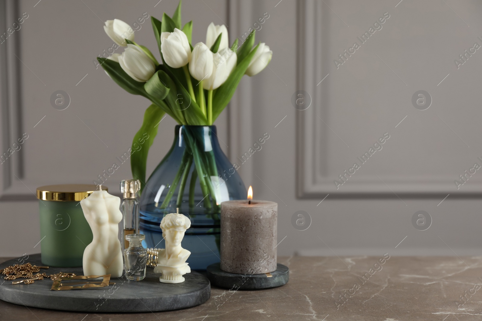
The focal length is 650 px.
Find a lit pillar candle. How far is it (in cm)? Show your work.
Position in the image: (248, 236)
Edges: (248, 273), (249, 186)
Apparent span = sqrt((249 - 248)^2 + (273 - 186)^2) = 87 px
Actual span: about 10.8 cm
Depth = focal length * actual span / apparent span = 650 * 10.8 / 87 = 80.7 cm
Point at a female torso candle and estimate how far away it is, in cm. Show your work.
Position in the image: (102, 235)
Edges: (101, 185), (103, 274)
Apparent span = sqrt((103 - 101)^2 + (274 - 185)^2) = 89 px
Actual span: about 10.7 cm
Depth = focal length * actual span / apparent span = 650 * 10.7 / 89 = 78.1 cm
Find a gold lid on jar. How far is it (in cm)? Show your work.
Position in the image: (66, 192)
Edges: (36, 194), (108, 189)
Apparent span = sqrt((108 - 36)^2 + (194 - 189)^2) = 72 px
Actual span: about 9.1 cm
Depth = focal length * actual span / apparent span = 650 * 9.1 / 72 = 82.2 cm
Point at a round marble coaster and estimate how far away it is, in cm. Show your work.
Position in the image: (248, 279)
Edges: (208, 278), (288, 279)
Apparent span = sqrt((288 - 208)^2 + (279 - 278)^2) = 80 px
Actual span: about 10.0 cm
Depth = focal length * actual span / apparent span = 650 * 10.0 / 80 = 81.2 cm
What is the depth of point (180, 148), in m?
0.880
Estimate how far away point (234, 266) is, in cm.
81.8
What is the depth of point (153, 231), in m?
0.867
